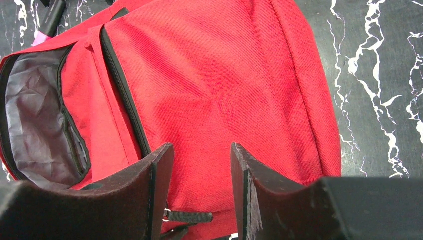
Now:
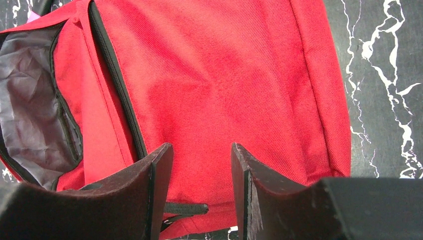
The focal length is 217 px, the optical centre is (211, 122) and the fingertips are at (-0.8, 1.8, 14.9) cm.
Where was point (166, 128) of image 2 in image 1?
[172, 142]
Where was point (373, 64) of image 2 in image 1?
[358, 79]
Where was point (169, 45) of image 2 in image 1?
[173, 66]
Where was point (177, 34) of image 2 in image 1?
[181, 56]
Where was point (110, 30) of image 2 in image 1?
[119, 54]
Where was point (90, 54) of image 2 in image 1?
[100, 75]
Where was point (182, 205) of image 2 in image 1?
[188, 214]
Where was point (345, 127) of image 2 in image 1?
[335, 137]
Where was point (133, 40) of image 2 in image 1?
[141, 62]
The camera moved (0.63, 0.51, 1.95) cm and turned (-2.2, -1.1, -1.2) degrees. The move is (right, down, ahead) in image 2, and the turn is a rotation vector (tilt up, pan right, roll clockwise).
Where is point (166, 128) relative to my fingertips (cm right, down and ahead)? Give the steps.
Match in image 1: (172, 142)
Lens distortion: small
Without the rotation = (172, 142) rotated by (2.2, 1.1, 1.2) degrees = (176, 133)
Shift in x = 176 - 166 = 10 px
Pixels from centre = 176 - 211 = -35 px
Depth = (focal length · move right - pixels from centre · move ahead) / shift = (217 · 0.63 - (-35) · 1.95) / 10 = (136.71 - (-68.25)) / 10 = 204.96 / 10 = 20.5 cm
Right of the camera = (x - centre x) · depth / focal length = (166 - 211) · 20.5 / 217 = -4.3 cm
Down from the camera = (y - centre y) · depth / focal length = (128 - 122) · 20.5 / 217 = 0.6 cm
Offset = (right, down, depth) - fingertips = (-4.3, 0.6, 20.5) - (-0.8, 1.8, 14.9) = (-3.5, -1.2, 5.6) cm
Between the fingers? no
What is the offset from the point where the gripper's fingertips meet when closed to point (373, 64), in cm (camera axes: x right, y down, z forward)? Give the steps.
Match in image 1: (358, 79)
Lens distortion: small
Without the rotation = (358, 79) rotated by (2.2, 1.1, 1.2) degrees = (366, 73)
Shift in y = 73 - 64 = 9 px, too small to triangulate
Depth by eye ≈ 25.8 cm
Right of the camera ≈ 19.5 cm
Down from the camera ≈ -6.9 cm
Offset = (right, down, depth) - fingertips = (19.5, -6.9, 25.8) - (-0.8, 1.8, 14.9) = (20.3, -8.7, 10.9) cm
Between the fingers? no
